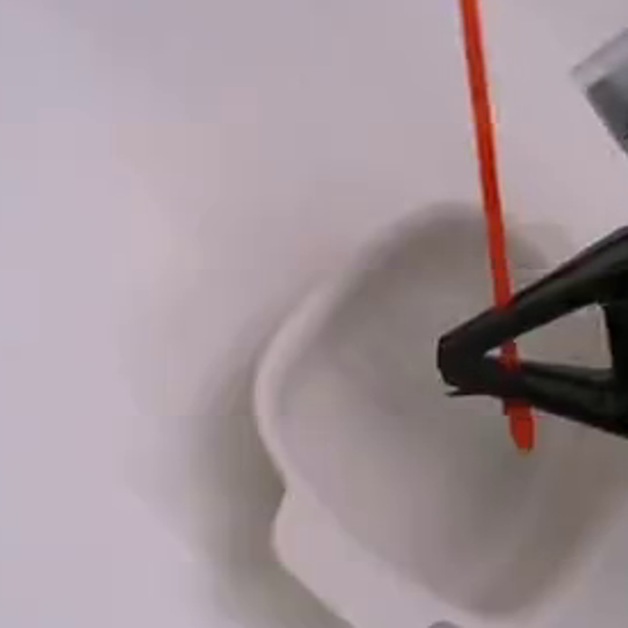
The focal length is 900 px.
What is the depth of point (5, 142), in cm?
35.7
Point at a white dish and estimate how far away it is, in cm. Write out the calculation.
Pixel: (416, 524)
Opposite edges: (315, 290), (537, 622)
Span in the image = √((537 - 315)² + (622 - 290)²) = 399 px
True span ≈ 14.6 cm
Distance from the camera = focal length · true span / span in the image = 900 · 14.6 / 399 = 32.9 cm
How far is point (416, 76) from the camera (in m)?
0.526
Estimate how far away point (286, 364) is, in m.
0.315
